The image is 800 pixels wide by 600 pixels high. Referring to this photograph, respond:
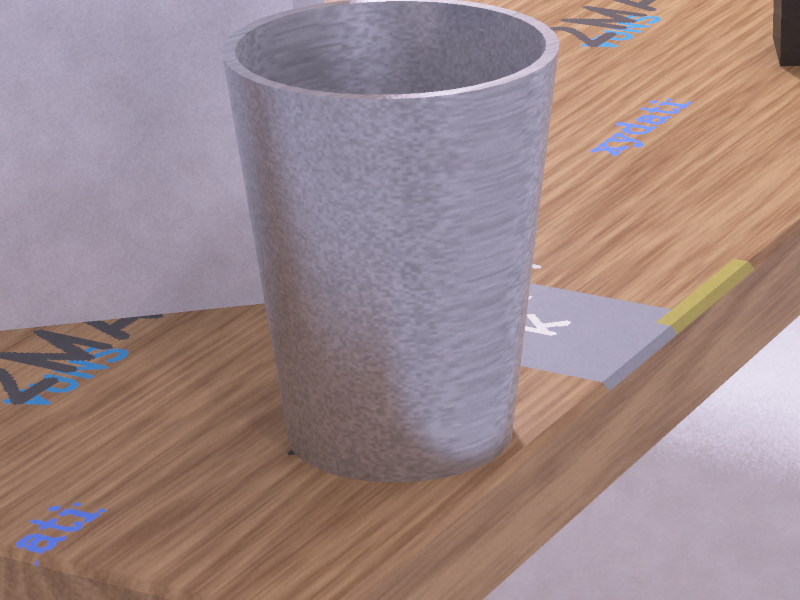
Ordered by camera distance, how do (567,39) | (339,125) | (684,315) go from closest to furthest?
1. (339,125)
2. (684,315)
3. (567,39)

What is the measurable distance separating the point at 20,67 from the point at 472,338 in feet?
0.496

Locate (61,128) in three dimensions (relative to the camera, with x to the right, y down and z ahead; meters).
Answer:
(-0.086, -0.044, 0.760)

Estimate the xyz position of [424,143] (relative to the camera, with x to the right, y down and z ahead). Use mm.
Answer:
(5, -34, 646)

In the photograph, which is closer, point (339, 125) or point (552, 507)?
point (339, 125)

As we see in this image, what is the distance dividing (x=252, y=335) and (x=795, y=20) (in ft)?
0.890

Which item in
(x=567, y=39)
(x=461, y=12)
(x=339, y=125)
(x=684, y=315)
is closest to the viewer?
(x=339, y=125)

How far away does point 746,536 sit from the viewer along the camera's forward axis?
2.543 m

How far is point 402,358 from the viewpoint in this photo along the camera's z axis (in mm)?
672

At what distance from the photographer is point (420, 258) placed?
0.660 m

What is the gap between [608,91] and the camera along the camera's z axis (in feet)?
3.109

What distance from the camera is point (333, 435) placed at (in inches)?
27.04

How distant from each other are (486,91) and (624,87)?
310mm

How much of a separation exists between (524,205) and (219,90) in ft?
0.407

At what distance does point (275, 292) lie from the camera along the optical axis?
681 millimetres

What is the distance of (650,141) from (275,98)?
272 millimetres

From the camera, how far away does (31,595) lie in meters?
0.662

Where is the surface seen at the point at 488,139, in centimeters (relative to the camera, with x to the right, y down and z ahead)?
(1.9, -3.5, 65.3)

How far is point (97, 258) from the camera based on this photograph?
775mm

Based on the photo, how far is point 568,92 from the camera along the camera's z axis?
3.109 feet

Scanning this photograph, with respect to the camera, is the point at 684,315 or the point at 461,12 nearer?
the point at 461,12

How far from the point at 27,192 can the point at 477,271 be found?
0.150 m
